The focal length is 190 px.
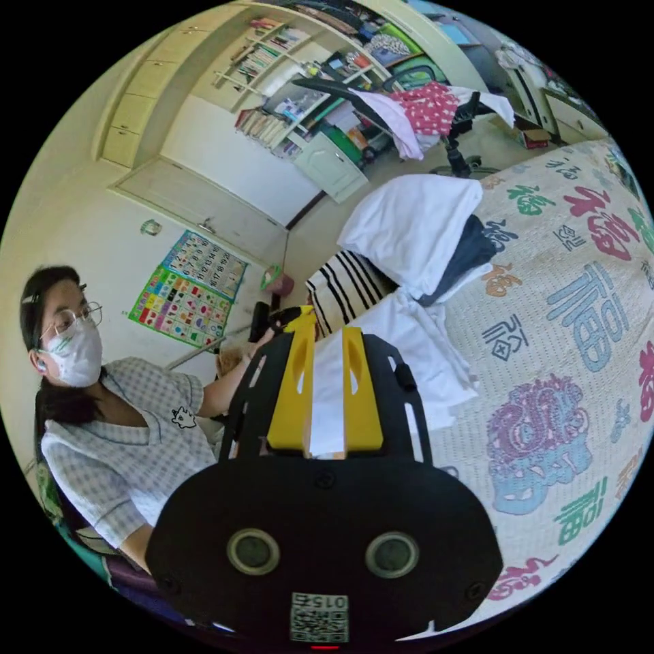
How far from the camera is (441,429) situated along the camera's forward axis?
20.2 centimetres

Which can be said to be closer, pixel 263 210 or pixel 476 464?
pixel 476 464

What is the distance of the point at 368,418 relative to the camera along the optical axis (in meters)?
0.07

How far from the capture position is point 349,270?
37.1cm

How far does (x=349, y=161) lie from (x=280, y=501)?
1.79m

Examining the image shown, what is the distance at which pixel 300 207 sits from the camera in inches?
73.30

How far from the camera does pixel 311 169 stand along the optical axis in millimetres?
1207

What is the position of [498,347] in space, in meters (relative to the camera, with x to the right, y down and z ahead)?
(0.215, 0.018, 0.182)

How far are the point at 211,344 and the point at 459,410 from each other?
125.4 cm

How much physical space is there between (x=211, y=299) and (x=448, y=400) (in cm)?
138.5

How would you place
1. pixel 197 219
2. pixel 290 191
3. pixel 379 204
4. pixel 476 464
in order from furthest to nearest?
pixel 290 191 > pixel 197 219 > pixel 379 204 > pixel 476 464

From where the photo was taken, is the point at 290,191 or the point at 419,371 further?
the point at 290,191

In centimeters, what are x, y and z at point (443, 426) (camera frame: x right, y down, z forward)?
(13.5, 10.8, 18.3)

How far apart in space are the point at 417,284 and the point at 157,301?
52.51 inches

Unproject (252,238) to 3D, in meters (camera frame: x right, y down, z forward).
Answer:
(-0.731, -0.912, 1.635)

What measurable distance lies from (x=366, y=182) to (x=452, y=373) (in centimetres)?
172.4

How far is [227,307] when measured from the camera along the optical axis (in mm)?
1230

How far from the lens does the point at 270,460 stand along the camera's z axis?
48 mm

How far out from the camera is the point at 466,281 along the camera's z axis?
224mm

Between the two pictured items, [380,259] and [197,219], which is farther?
[197,219]

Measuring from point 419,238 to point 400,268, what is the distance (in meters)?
0.04

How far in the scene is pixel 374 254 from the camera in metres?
0.24

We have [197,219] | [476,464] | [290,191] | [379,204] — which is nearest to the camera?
[476,464]
